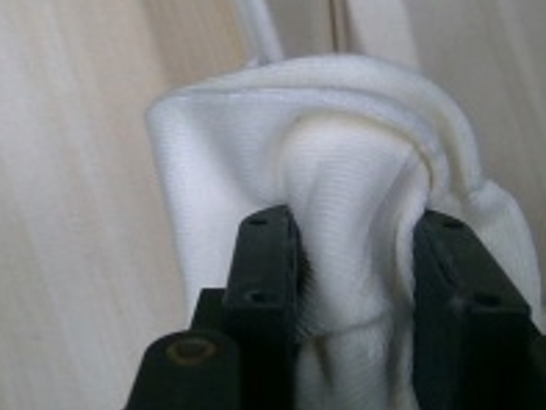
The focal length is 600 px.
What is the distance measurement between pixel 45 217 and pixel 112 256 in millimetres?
34

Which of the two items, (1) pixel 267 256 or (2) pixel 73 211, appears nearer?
(1) pixel 267 256

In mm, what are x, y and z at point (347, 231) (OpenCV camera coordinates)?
(12, 4, 94)

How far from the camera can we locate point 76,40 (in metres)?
0.27

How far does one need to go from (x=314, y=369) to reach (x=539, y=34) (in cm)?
17.8

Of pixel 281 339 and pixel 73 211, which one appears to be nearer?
pixel 281 339

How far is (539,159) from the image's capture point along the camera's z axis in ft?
0.81

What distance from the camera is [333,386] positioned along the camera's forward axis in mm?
93

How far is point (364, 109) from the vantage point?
0.316ft

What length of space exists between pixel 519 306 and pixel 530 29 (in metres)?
0.18

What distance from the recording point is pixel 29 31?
27.0 cm

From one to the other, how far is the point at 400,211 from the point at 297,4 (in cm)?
18.3

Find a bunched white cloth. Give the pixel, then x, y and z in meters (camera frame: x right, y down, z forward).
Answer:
[328, 175], at (0.009, -0.005, 0.096)

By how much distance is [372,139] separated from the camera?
0.10 metres

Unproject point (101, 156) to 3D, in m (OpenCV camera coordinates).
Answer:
(-0.075, -0.021, 0.267)

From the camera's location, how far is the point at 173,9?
269 mm

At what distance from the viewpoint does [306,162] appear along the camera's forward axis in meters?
0.10
